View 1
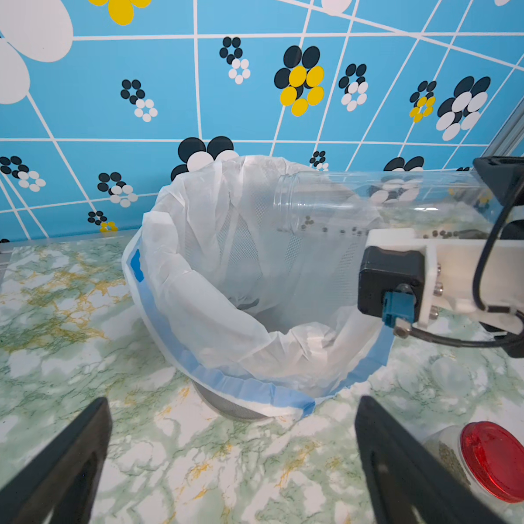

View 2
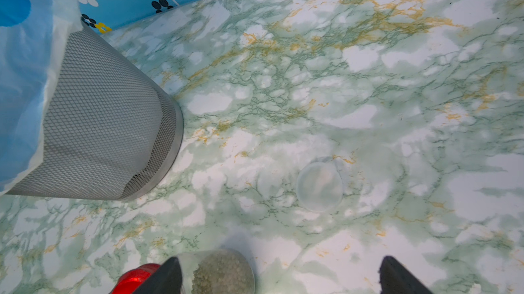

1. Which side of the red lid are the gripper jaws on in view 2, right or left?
Right.
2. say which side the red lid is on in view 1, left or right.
Right.
